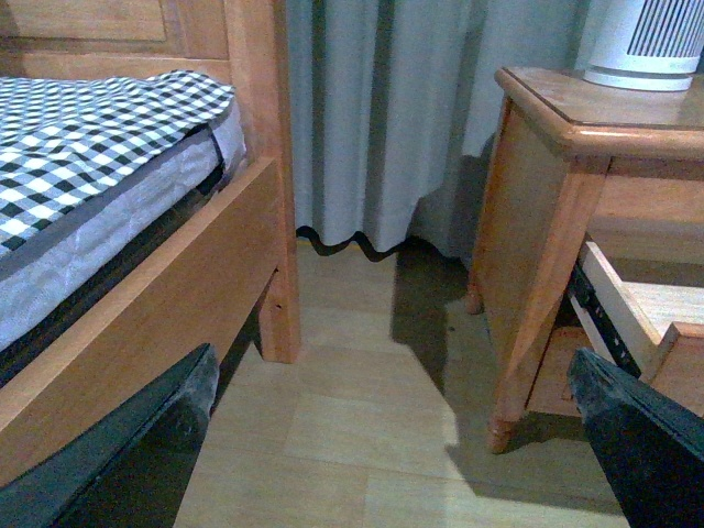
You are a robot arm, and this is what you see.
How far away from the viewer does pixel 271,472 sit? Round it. The distance from the camera to pixel 271,472 comes out to 0.63 meters.
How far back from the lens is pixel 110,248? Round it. Along the camera's viewing axis, pixel 110,248 is 0.31 meters out.
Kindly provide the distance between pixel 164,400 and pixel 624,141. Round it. The actual distance between pixel 164,400 and pixel 624,141 is close to 0.44 meters.
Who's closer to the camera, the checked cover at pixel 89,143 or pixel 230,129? Of the checked cover at pixel 89,143 and pixel 230,129, the camera is closer to the checked cover at pixel 89,143.
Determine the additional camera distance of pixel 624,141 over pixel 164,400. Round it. Subtracting the depth of pixel 164,400 from that of pixel 624,141 gives 0.31 meters.
